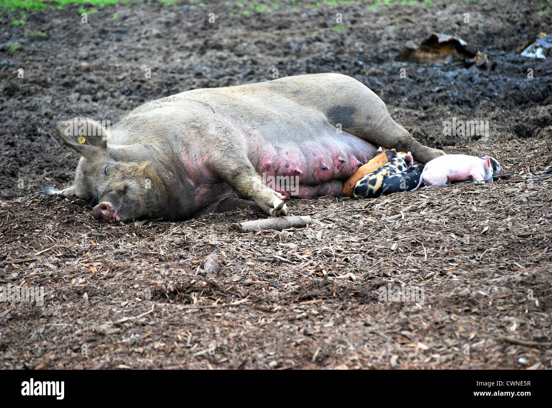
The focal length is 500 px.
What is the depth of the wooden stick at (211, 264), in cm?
368.0
